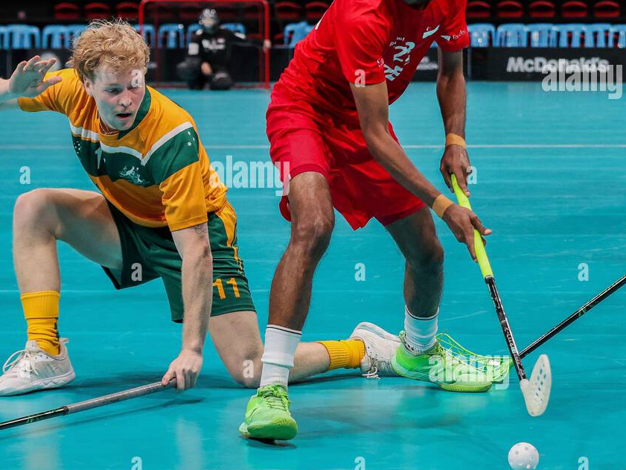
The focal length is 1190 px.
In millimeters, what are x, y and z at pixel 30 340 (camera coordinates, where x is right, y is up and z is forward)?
(-935, -351, 3909)

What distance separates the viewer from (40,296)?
12.8ft

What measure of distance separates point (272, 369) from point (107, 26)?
3.77ft

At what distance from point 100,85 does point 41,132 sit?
9.37 m

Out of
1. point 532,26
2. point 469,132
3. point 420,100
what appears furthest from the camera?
point 532,26

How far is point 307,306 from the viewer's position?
11.7 feet

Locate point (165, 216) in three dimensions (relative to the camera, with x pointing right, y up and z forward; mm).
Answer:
(-459, 58, 3689)

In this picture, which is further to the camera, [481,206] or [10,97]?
[481,206]

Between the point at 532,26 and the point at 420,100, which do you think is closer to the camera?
the point at 420,100

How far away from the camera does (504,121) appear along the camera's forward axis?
1328 cm

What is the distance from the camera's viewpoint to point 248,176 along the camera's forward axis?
354 inches

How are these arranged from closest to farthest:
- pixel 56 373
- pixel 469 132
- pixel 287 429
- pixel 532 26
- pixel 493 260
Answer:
1. pixel 287 429
2. pixel 56 373
3. pixel 493 260
4. pixel 469 132
5. pixel 532 26

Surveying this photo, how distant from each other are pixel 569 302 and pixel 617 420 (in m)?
1.53

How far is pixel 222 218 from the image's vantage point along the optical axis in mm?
4133

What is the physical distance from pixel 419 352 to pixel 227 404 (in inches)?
28.2

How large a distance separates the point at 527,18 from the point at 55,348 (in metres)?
17.9

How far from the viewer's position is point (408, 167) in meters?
3.50

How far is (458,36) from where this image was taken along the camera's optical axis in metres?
3.90

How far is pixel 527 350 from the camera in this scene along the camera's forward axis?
398 cm

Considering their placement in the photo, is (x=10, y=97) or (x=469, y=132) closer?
(x=10, y=97)

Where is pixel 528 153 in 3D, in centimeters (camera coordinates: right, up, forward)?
(188, 72, 1053)

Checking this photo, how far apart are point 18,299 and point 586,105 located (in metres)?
11.5

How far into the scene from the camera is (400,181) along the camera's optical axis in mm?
3530
